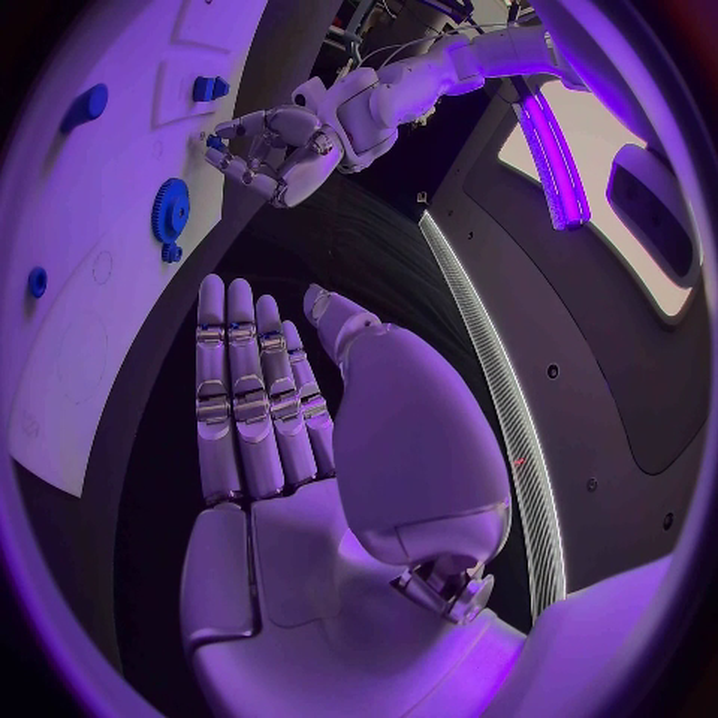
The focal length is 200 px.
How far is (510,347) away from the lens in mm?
1322

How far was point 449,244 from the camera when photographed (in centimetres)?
217.5

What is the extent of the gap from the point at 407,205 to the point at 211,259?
3.085 meters

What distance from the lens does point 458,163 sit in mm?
2077

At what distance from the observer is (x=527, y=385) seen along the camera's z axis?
1.140m

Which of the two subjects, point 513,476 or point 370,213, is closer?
point 513,476

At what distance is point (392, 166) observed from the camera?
2272mm

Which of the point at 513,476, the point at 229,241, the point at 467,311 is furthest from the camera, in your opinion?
the point at 467,311

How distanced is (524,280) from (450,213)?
4.590ft

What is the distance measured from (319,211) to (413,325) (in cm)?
96.2

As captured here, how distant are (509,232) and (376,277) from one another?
1.374 meters

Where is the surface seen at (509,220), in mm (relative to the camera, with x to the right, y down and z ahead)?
(1464, -1035, 1377)

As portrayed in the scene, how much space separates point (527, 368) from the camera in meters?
1.158

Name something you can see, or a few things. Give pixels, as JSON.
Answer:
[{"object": "blue gear", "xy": [168, 210]}]

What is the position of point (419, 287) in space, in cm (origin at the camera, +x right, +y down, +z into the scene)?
(56.8, -48.3, 163.5)

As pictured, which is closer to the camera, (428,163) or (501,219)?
(501,219)

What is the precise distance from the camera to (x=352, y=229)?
1.483 meters

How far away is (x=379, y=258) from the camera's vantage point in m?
1.483
